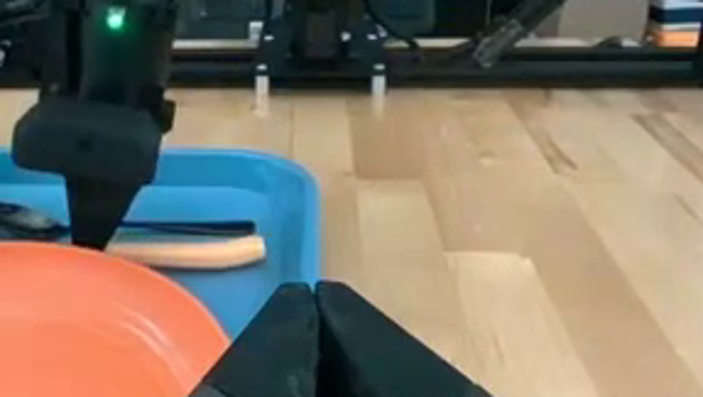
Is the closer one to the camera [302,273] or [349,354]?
[349,354]

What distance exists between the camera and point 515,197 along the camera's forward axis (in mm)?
566

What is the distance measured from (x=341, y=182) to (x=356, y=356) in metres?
0.49

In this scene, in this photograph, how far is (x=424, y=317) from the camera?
426 mm

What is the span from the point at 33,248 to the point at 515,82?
0.54 metres

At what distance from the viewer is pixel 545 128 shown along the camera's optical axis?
0.69 m

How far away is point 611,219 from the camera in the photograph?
543 millimetres

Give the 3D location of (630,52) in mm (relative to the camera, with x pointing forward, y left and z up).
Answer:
(837, -275, 147)

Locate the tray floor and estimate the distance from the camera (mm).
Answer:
[258, 219], 509 mm

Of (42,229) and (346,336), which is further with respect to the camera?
(42,229)

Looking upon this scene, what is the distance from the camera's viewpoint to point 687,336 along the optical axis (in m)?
0.43

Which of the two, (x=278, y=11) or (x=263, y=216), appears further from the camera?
(x=278, y=11)

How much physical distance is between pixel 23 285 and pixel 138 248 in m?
0.08

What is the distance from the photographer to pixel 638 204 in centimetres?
56.5

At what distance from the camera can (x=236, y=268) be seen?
17.96 inches

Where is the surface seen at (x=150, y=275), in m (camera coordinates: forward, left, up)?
(0.380, 0.099, -0.038)

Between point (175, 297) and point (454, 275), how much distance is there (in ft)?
0.56

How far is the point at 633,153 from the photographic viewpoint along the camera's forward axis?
65.5cm
